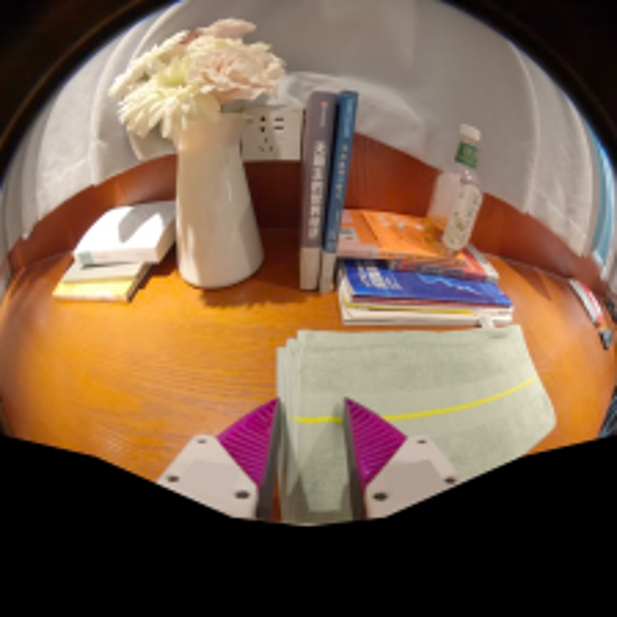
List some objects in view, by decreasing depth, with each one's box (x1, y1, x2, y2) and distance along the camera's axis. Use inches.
1. orange book: [336, 209, 466, 267]; 13.0 in
2. blue book: [344, 259, 512, 308]; 11.8 in
3. white power outlet: [242, 107, 303, 163]; 10.9 in
4. white vase: [176, 113, 264, 289]; 10.7 in
5. clear plastic bottle: [427, 124, 482, 253]; 9.6 in
6. green cloth: [278, 325, 556, 523]; 7.8 in
7. blue book: [320, 91, 358, 292]; 7.7 in
8. gray book: [300, 91, 336, 289]; 6.3 in

